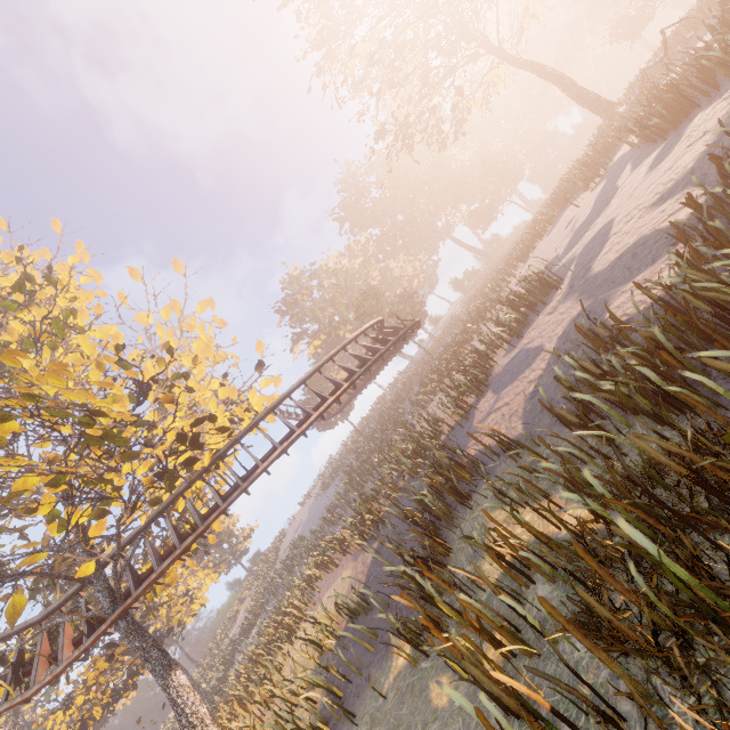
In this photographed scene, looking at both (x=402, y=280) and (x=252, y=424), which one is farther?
(x=402, y=280)

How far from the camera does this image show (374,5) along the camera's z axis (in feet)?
82.0

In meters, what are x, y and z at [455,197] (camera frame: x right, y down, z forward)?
(14.75, -27.18, 59.38)

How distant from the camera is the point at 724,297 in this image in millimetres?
4438

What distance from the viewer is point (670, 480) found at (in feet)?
14.6

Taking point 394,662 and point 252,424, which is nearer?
point 394,662

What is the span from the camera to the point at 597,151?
64.9 feet

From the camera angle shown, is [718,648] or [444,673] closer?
[718,648]

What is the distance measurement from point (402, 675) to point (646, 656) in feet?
18.9

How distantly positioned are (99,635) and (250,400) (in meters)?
8.69

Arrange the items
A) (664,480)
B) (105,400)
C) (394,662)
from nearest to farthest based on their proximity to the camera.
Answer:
(664,480), (394,662), (105,400)

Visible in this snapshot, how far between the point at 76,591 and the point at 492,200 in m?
60.2

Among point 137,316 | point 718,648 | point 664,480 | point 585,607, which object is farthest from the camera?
point 137,316

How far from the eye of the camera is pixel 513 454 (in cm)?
855

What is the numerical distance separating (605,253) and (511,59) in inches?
850

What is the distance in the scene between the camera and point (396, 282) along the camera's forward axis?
60281mm

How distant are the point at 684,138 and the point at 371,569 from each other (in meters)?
17.1

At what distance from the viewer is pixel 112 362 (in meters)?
10.7

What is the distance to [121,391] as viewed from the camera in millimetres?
11688

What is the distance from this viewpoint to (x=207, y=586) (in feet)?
103

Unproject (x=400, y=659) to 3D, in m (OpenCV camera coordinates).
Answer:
(0.76, 6.23, 7.71)

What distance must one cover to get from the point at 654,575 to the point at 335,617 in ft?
41.4

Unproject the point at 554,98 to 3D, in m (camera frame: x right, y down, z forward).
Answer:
(34.67, -48.62, 66.62)
